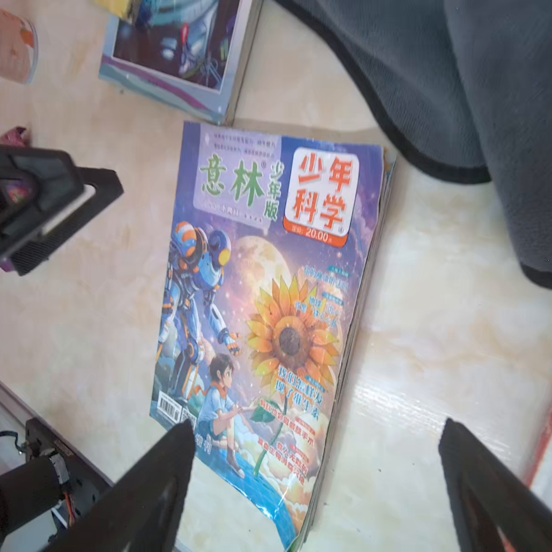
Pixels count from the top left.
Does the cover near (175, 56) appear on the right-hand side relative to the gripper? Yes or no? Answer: no
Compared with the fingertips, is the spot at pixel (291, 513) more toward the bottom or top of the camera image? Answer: bottom
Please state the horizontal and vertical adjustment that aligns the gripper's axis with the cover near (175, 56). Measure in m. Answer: left by 0.120 meters / up by 0.123 meters
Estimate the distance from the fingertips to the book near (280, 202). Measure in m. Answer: 0.158 meters
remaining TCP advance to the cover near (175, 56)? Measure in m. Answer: 0.253 meters
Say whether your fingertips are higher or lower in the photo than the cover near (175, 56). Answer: lower
